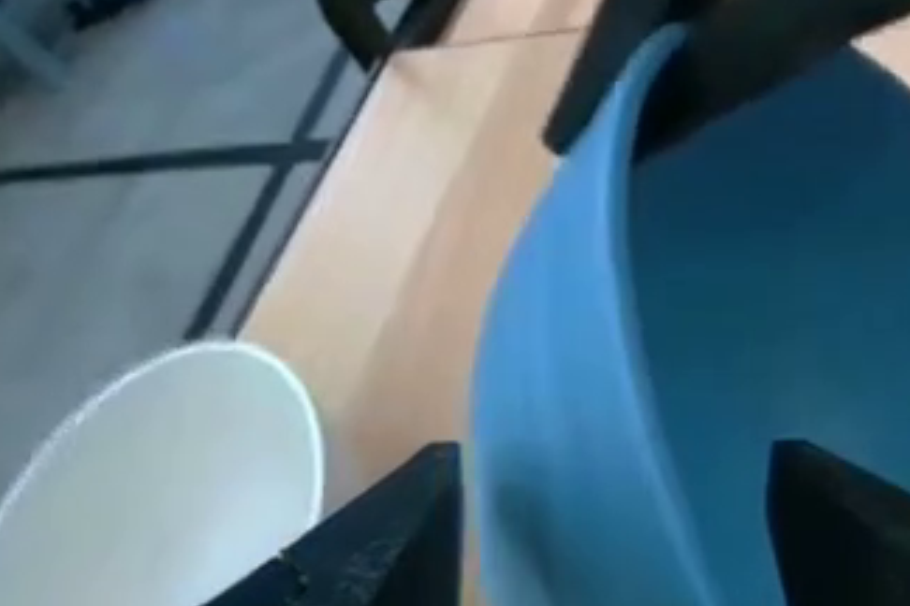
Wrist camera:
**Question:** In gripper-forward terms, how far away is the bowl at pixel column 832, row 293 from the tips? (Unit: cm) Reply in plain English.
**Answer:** The axial distance from the jaws to the bowl at pixel column 832, row 293 is 7.5 cm.

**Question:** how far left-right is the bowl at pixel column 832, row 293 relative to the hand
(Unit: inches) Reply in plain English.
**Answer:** The lateral move that lines the hand up with the bowl at pixel column 832, row 293 is 1.9 in to the right.

